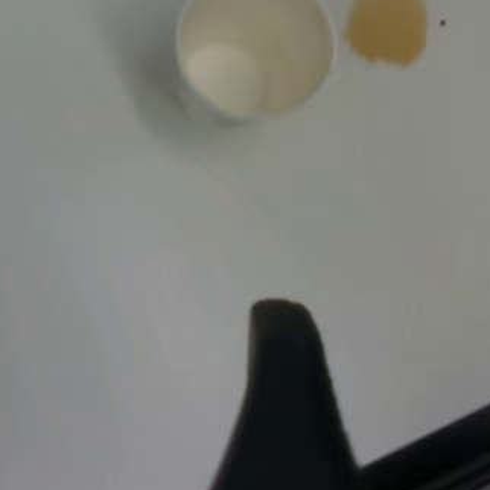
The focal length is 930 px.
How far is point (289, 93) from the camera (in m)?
0.591
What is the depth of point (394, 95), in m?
0.642
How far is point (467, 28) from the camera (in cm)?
65.5
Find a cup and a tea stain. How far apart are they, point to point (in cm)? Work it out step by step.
Cup: pixel (257, 34), depth ≈ 61.1 cm
Tea stain: pixel (388, 15), depth ≈ 65.1 cm
Difference in the image plane ≈ 9.7 cm
Depth difference = 65.1 − 61.1 = 4.0 cm
Total distance = √(difference in the image plane² + depth difference²) = √(9.7² + 4.0²) = 10.5 cm
